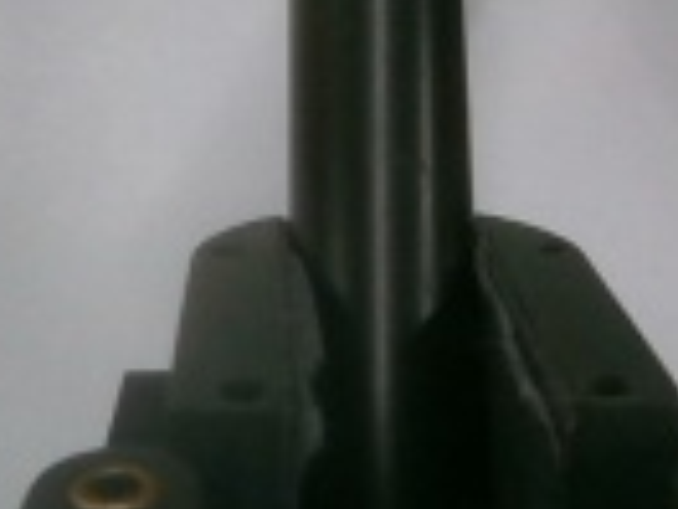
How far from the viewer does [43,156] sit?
7.25 inches

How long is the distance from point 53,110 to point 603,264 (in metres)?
0.101

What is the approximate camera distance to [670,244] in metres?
0.210

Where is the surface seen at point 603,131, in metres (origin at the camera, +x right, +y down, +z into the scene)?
(0.052, -0.025, 0.224)

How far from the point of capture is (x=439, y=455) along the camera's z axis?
82 mm

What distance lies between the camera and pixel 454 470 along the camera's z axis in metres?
0.082

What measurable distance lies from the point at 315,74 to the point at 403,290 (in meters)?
0.018

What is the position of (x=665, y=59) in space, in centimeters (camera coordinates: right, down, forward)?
(6.9, -4.2, 24.2)

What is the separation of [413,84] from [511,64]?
15.1cm

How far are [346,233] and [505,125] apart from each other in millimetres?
141

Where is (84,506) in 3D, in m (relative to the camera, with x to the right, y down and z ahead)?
(-0.015, 0.015, 0.065)

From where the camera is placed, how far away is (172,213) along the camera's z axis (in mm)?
185

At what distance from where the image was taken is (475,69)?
0.226 meters

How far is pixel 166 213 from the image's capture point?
18.5 centimetres

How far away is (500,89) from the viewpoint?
0.223 meters

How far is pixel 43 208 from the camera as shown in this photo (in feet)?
0.585
